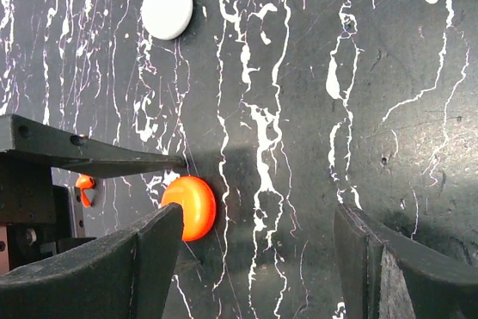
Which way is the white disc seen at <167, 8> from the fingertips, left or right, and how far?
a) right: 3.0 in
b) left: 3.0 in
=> b) left: 3.0 in
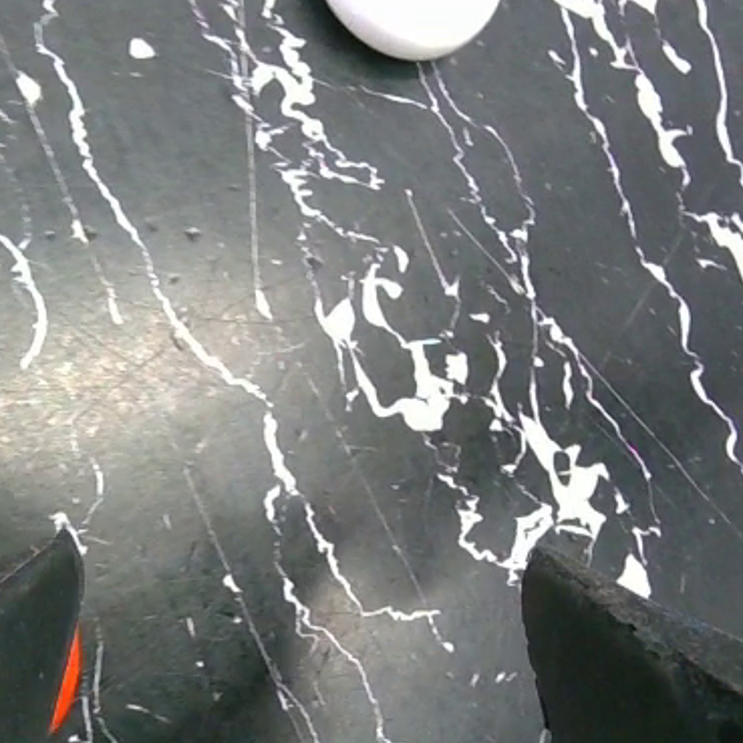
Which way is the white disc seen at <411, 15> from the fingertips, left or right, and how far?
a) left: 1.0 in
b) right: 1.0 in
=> b) right: 1.0 in
